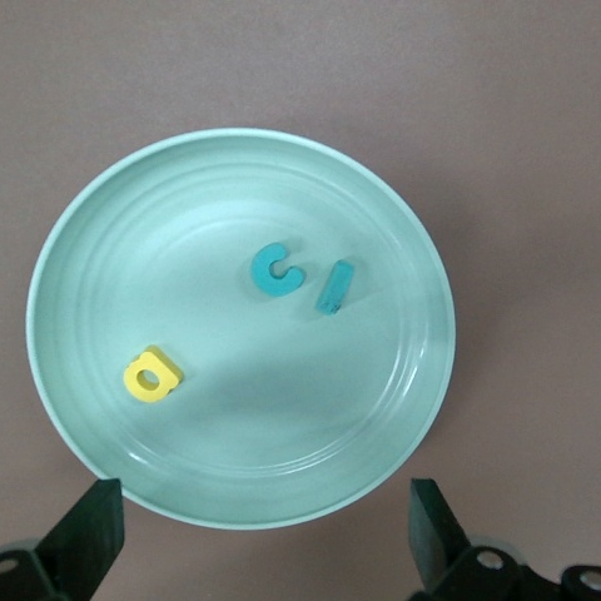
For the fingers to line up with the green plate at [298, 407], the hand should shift 1.0 cm to the right.
